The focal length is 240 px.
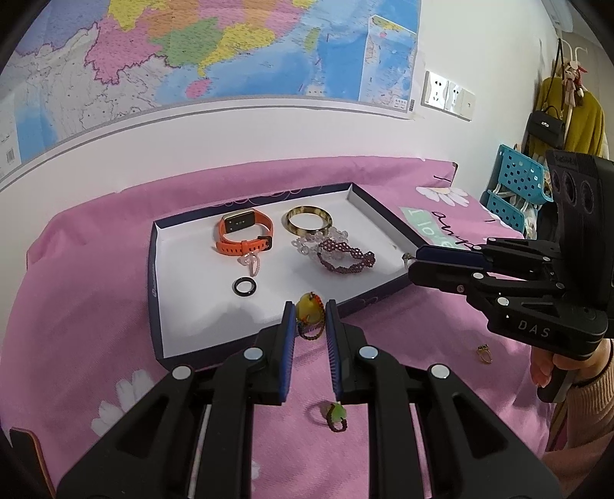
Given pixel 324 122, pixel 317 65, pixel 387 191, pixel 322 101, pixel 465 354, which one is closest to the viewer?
pixel 465 354

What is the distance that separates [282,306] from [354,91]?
1.251 ft

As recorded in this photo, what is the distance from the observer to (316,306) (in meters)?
0.12

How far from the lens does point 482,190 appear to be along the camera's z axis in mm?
795

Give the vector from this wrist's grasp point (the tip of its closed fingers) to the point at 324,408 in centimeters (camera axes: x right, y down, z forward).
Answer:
(1.1, 8.5, 1.6)

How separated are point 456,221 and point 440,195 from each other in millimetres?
109

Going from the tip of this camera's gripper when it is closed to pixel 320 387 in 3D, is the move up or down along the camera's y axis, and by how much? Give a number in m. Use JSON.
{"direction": "down", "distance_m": 0.073}

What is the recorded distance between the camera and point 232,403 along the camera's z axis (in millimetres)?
56

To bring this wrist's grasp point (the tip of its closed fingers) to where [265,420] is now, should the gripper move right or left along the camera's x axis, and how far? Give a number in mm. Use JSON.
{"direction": "left", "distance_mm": 31}

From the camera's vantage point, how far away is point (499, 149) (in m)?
0.68

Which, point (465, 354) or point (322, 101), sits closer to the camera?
point (465, 354)

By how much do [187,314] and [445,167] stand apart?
68.7cm

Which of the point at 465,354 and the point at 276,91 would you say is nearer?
the point at 465,354

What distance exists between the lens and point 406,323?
0.21 meters

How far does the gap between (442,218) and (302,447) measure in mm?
388

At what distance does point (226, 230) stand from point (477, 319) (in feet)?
1.06

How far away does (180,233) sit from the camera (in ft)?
0.89

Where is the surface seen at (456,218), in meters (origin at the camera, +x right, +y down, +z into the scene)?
(0.276, -0.054, 0.379)

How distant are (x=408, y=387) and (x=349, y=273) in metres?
0.19

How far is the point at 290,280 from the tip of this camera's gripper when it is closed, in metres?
0.11

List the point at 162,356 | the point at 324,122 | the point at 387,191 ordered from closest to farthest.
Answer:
the point at 162,356
the point at 324,122
the point at 387,191

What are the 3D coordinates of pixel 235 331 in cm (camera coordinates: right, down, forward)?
(-6.4, 7.3, 19.0)

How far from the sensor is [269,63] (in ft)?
0.90

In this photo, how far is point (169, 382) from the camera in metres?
0.06

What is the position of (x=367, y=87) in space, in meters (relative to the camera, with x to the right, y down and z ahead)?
(0.109, -0.299, 0.359)

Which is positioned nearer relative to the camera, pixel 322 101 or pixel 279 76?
pixel 279 76

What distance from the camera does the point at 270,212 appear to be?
0.32 m
